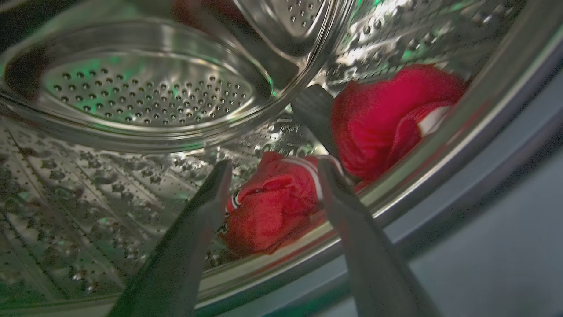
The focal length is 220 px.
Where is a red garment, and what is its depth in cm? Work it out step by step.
Pixel: (272, 206)
Endpoints: (247, 182), (307, 226)
Span in the image = sqrt((307 - 247)**2 + (226 - 182)**2) = 74 px
True span ~ 6.4 cm
Depth = focal length * true span / span in the image = 220 * 6.4 / 74 = 19.0 cm
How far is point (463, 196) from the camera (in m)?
0.12
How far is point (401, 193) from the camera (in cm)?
15.2
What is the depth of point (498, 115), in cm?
11.7
